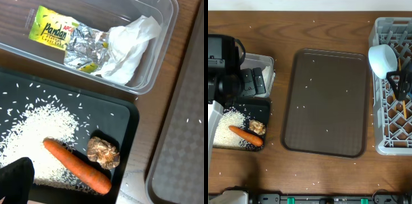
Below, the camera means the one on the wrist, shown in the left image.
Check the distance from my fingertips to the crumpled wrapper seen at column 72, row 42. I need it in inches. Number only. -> 9.8
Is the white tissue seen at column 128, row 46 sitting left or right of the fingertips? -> right
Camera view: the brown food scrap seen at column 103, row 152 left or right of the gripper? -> left
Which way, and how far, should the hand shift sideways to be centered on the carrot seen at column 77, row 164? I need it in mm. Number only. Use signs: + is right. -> -72
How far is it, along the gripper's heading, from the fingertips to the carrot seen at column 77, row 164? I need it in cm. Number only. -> 15.7
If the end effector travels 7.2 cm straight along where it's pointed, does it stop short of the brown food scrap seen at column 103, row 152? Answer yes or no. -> yes
